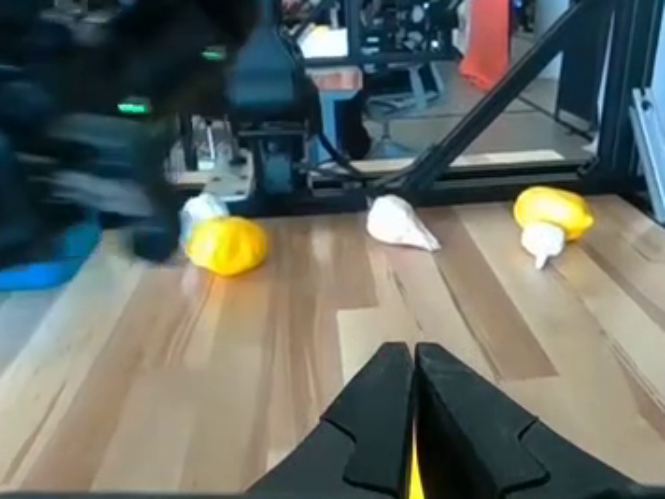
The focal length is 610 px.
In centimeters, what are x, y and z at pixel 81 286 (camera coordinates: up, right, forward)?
(-3.1, -20.5, 50.4)

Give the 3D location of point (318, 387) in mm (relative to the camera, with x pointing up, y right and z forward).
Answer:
(-83, -8, 360)

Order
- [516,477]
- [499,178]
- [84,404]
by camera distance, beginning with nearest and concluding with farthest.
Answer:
1. [516,477]
2. [84,404]
3. [499,178]

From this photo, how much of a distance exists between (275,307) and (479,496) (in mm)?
394

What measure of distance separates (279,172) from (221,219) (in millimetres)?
136

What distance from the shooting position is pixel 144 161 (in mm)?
224

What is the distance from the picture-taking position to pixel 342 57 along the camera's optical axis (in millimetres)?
1697

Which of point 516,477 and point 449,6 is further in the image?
point 449,6

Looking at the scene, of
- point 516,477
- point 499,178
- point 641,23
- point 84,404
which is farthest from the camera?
point 499,178

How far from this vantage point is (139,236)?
24.1 centimetres

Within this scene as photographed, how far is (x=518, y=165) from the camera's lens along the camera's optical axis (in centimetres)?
66.5

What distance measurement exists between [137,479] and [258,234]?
0.813 feet

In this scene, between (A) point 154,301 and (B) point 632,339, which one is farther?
(A) point 154,301

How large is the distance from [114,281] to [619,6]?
0.519 metres

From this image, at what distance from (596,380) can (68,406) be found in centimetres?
31.2

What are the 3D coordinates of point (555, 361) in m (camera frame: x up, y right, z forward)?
(-0.070, 0.139, 0.367)

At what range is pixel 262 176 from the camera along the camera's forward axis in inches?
24.71

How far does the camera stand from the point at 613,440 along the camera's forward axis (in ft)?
0.987

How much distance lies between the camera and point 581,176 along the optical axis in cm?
62.4

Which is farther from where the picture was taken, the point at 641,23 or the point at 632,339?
the point at 641,23

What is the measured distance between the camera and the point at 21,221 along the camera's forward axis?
23.8cm

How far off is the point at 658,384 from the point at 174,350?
30.3 cm

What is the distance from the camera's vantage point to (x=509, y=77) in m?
0.587
